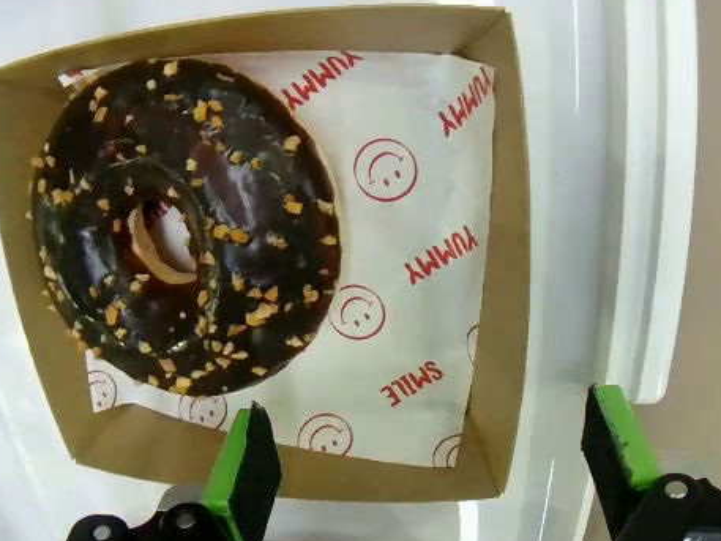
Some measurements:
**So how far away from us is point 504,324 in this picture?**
0.153 metres.

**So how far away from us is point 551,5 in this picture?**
0.135 metres.

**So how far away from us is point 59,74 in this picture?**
0.138 metres.

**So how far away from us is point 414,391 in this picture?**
0.180 metres.

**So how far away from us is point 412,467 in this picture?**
0.174 metres.

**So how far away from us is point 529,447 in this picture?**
0.183 metres.

